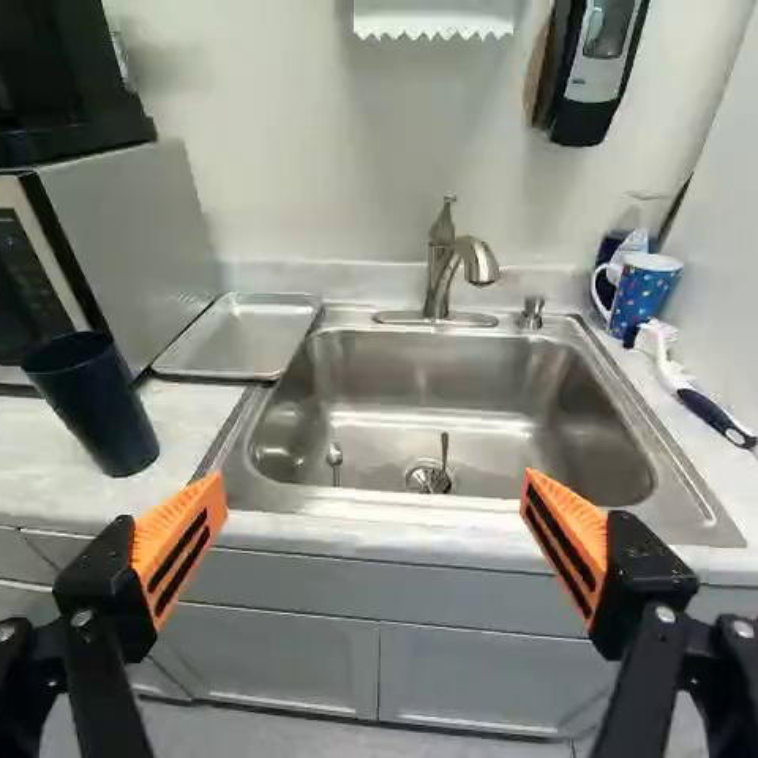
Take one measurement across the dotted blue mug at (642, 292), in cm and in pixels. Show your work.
Real span: about 12.6 cm
Edge pixels: (625, 255), (654, 316)
Span in the image = sqrt((654 - 625)^2 + (316 - 255)^2) = 68 px
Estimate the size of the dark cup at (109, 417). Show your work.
Real span: about 18.1 cm
Edge pixels: (56, 338), (143, 468)
Span in the image = sqrt((143 - 56)^2 + (468 - 338)^2) = 156 px
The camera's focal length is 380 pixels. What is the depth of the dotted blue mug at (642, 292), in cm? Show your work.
Distance = focal length * real span / span in the image = 380 * 12.6 / 68 = 70.4 cm
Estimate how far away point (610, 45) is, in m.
0.52
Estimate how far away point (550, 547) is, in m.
0.15
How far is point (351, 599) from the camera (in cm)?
49.5
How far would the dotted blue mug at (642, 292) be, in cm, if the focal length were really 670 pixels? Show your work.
Distance = focal length * real span / span in the image = 670 * 12.6 / 68 = 124.1 cm
